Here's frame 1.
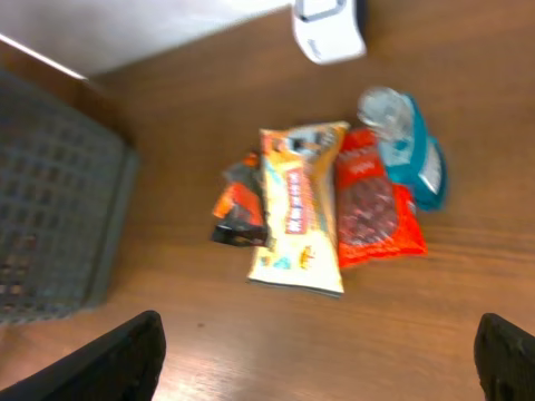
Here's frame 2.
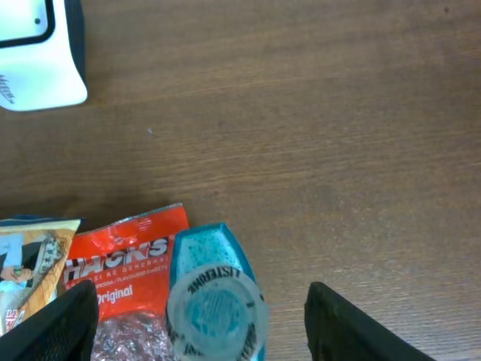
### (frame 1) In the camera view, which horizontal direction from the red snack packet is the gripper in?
left

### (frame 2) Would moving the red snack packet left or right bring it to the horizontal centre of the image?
right

